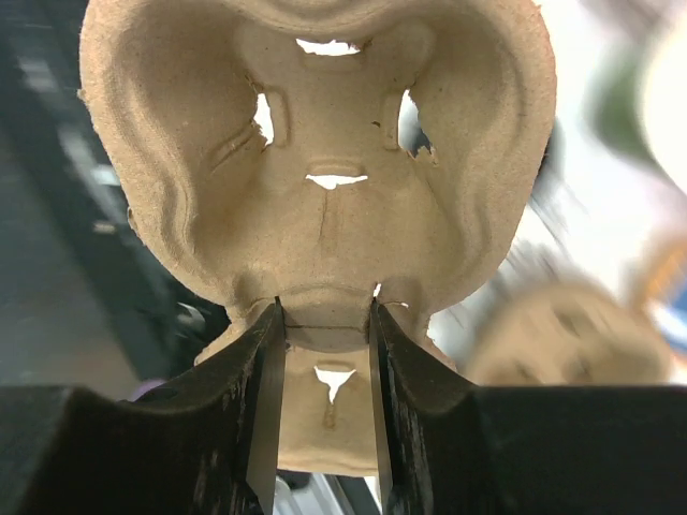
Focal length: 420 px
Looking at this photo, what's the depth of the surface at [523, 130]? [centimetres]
8.9cm.

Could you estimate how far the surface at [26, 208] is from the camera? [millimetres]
351mm.

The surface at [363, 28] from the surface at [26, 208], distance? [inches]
14.9in.

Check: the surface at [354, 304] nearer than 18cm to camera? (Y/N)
Y.

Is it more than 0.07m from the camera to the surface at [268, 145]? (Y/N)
Y.

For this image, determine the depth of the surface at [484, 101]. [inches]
3.7in.

